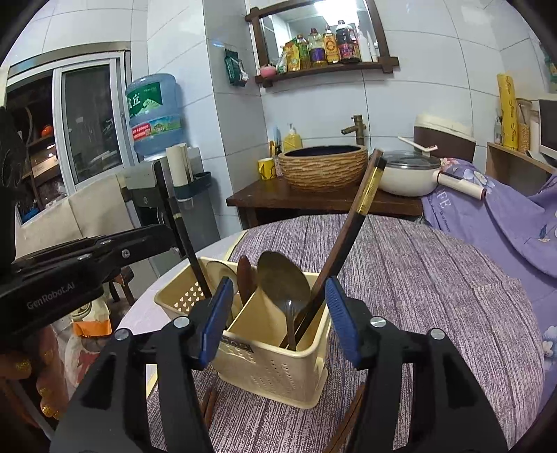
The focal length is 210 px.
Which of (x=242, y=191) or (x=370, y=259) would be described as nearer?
(x=370, y=259)

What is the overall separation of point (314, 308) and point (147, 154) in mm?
1025

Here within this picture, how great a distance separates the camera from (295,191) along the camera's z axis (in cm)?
86.4

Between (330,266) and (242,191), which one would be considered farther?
(242,191)

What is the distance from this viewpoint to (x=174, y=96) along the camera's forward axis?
2.623ft

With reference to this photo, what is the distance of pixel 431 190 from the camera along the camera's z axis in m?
0.588

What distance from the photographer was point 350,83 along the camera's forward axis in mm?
871

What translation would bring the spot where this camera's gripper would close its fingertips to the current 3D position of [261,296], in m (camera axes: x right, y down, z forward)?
(-0.017, 0.029, 0.058)

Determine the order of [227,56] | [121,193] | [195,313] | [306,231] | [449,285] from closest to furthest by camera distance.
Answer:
[195,313] < [449,285] < [306,231] < [227,56] < [121,193]

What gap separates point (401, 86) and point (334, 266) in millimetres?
1096

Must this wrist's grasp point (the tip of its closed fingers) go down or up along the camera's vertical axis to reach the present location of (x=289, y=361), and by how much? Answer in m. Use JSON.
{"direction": "down", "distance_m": 0.046}

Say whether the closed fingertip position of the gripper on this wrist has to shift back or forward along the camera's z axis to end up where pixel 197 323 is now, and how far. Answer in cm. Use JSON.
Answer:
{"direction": "back", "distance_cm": 5.0}

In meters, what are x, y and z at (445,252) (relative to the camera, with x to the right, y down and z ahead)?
(0.357, 0.060, 0.354)

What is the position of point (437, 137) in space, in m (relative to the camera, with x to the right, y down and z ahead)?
(0.627, -0.345, 0.618)

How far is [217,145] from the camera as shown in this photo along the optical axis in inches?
35.71

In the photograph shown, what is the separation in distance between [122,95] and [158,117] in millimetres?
423

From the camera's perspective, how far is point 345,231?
0.143 metres

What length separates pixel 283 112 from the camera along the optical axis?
109.7 cm

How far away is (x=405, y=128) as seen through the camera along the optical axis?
0.857 metres

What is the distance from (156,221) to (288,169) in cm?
68.1

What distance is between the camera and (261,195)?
0.899 meters

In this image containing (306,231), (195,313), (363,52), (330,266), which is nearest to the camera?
(195,313)

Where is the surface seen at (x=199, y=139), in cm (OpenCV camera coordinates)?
(-37.9, -41.2, 93.1)

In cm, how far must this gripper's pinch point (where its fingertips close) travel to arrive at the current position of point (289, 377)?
7.7

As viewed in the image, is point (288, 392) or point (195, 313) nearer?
point (195, 313)

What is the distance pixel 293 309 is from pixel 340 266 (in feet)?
0.176

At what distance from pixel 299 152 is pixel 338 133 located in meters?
0.245
